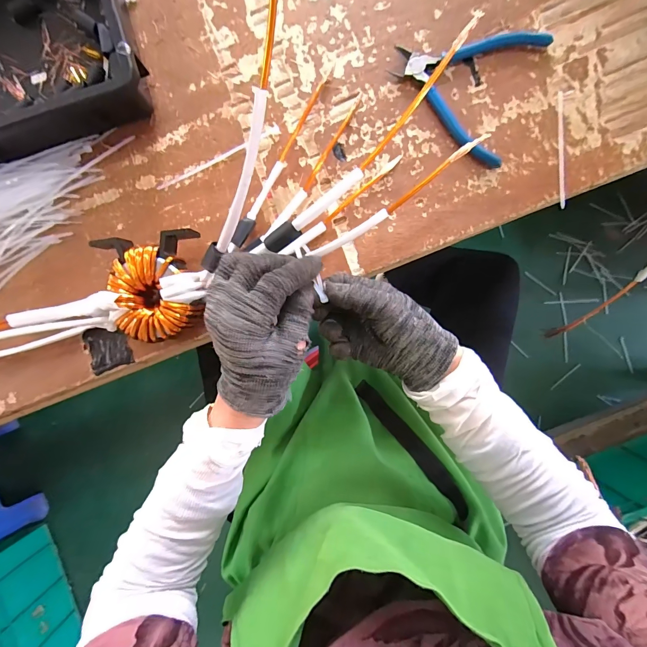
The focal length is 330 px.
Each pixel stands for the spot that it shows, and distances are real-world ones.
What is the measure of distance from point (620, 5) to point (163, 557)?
25.70 inches

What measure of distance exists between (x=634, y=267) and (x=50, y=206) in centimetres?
136.2

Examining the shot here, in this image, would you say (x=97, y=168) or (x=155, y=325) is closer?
(x=155, y=325)

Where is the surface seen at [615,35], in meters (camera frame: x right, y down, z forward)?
(0.282, -0.278, 0.319)

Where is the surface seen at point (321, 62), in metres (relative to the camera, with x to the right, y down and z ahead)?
(-0.002, -0.275, 0.347)

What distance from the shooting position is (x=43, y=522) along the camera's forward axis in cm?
113.5

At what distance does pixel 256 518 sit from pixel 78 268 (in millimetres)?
358

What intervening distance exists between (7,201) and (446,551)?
1.822 feet

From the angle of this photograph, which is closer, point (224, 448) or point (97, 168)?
point (224, 448)

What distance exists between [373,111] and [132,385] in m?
1.298

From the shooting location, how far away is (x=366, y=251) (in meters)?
0.342

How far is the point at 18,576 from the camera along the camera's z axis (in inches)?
39.31

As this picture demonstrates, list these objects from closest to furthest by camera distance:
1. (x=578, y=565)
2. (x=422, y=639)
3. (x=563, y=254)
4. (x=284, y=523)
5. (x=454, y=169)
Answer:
1. (x=422, y=639)
2. (x=578, y=565)
3. (x=454, y=169)
4. (x=284, y=523)
5. (x=563, y=254)

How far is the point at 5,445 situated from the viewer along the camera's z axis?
105.8cm

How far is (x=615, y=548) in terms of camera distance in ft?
0.836

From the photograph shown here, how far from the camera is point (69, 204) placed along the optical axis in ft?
1.205

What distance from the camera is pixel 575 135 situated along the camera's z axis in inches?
12.78

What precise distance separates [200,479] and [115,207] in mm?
304

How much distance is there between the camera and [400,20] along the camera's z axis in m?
0.339

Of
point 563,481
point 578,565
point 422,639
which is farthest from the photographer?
point 563,481

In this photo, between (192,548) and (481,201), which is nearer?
(192,548)

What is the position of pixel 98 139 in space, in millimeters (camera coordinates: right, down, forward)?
(-249, -203, 365)

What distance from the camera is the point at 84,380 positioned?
365 millimetres
